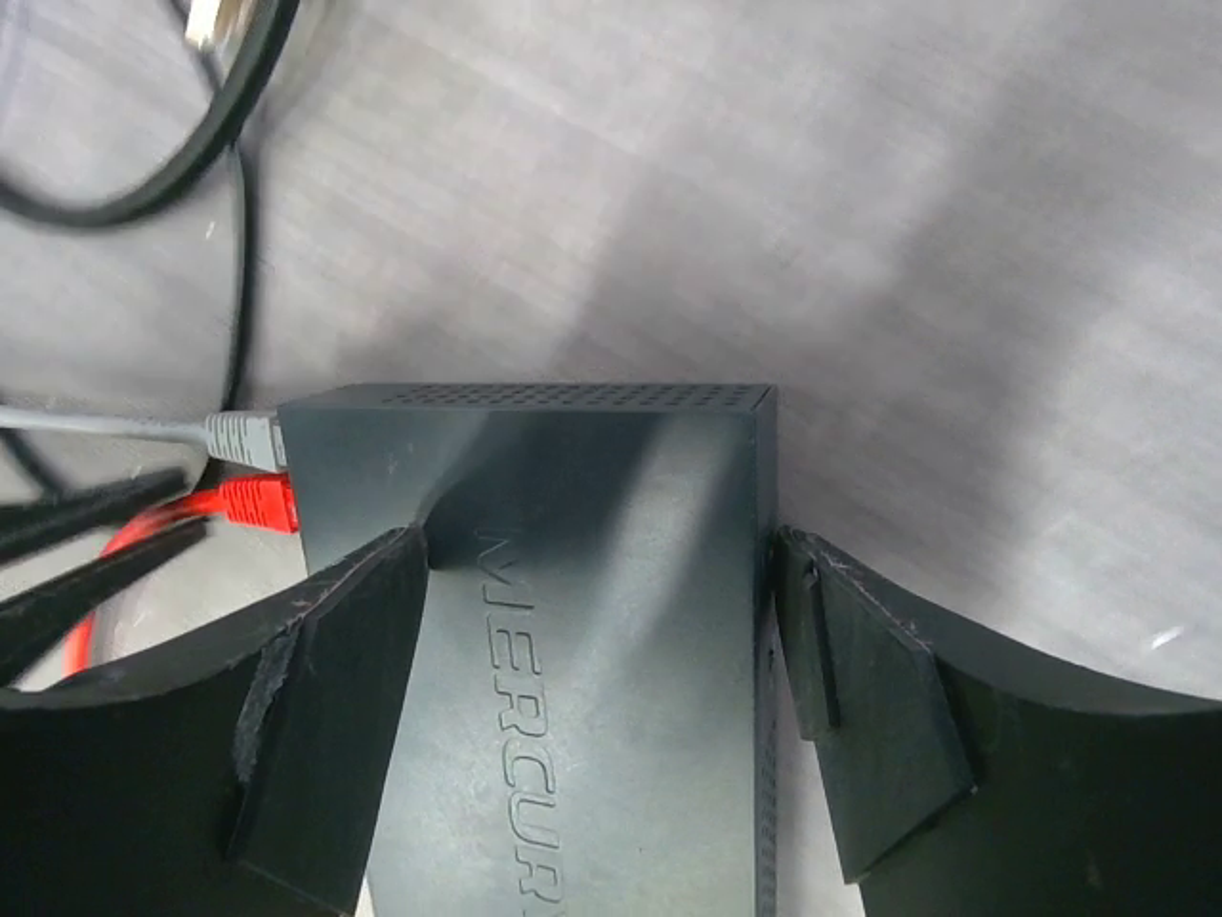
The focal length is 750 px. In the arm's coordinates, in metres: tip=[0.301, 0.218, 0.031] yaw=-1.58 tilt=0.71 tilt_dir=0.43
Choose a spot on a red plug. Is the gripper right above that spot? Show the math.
Red plug: pixel (249, 499)
Where the gripper would land: (599, 547)
Offset right in the picture ≈ -0.091 m
Offset up in the picture ≈ -0.001 m
Picture right, in the arm's axes = (cos(yaw), sin(yaw)) = (cos(-1.58), sin(-1.58)) = (-0.009, -1.000)
Picture up, in the arm's axes = (-sin(yaw), cos(yaw)) = (1.000, -0.009)
Move = offset right × picture right + offset up × picture up = -0.091 × (-0.009, -1.000) + (-0.001) × (1.000, -0.009) = (0.000, 0.091) m
Goal = tip + move = (0.301, 0.218) + (0.000, 0.091) = (0.301, 0.309) m
Length of the move = √(0.000² + 0.091²) = 0.091 m
Lined up (within 0.02 m)? 0.091 ≥ 0.02, so no
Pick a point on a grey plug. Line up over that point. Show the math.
Grey plug: pixel (245, 440)
Where the gripper would land: (599, 547)
Offset right in the picture ≈ -0.089 m
Offset up in the picture ≈ 0.015 m
Picture right, in the arm's axes = (cos(yaw), sin(yaw)) = (cos(-1.58), sin(-1.58)) = (-0.009, -1.000)
Picture up, in the arm's axes = (-sin(yaw), cos(yaw)) = (1.000, -0.009)
Move = offset right × picture right + offset up × picture up = -0.089 × (-0.009, -1.000) + 0.015 × (1.000, -0.009) = (0.016, 0.089) m
Goal = tip + move = (0.301, 0.218) + (0.016, 0.089) = (0.317, 0.307) m
Length of the move = √(0.016² + 0.089²) = 0.090 m
Lined up already (within 0.02 m)? 0.090 ≥ 0.02, so no
